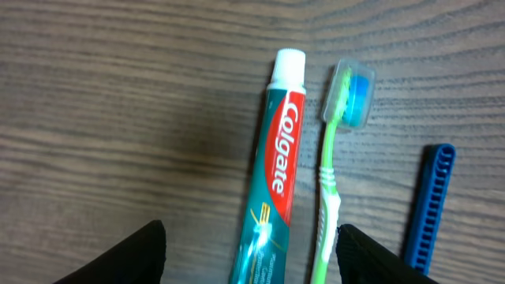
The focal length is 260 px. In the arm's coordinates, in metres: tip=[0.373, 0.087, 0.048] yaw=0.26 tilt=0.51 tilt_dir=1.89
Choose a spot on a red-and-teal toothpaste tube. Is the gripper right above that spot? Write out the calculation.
Red-and-teal toothpaste tube: pixel (260, 259)
Going straight down, the gripper lands at: (253, 210)
Offset right in the image ≈ 0.003 m
Offset up in the image ≈ -0.027 m
Image right, in the arm's axes = (cos(yaw), sin(yaw)) = (cos(0.26), sin(0.26)) = (0.966, 0.257)
Image up, in the arm's axes = (-sin(yaw), cos(yaw)) = (-0.257, 0.966)
Move = offset right · image right + offset up · image up = 0.003 · (0.966, 0.257) + (-0.027) · (-0.257, 0.966) = (0.010, -0.025) m
Target = tip + move = (0.373, 0.087) + (0.010, -0.025) = (0.383, 0.062) m
Length of the move = √(0.010² + (-0.025)²) = 0.027 m
Lined up (within 0.02 m)? 0.027 ≥ 0.02, so no
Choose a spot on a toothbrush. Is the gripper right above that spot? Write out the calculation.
Toothbrush: pixel (348, 102)
Going straight down, the gripper lands at: (253, 210)
Offset right in the image ≈ 0.048 m
Offset up in the image ≈ 0.057 m
Image right, in the arm's axes = (cos(yaw), sin(yaw)) = (cos(0.26), sin(0.26)) = (0.966, 0.257)
Image up, in the arm's axes = (-sin(yaw), cos(yaw)) = (-0.257, 0.966)
Move = offset right · image right + offset up · image up = 0.048 · (0.966, 0.257) + 0.057 · (-0.257, 0.966) = (0.032, 0.067) m
Target = tip + move = (0.373, 0.087) + (0.032, 0.067) = (0.405, 0.154) m
Length of the move = √(0.032² + 0.067²) = 0.074 m
Lined up (within 0.02 m)? 0.074 ≥ 0.02, so no
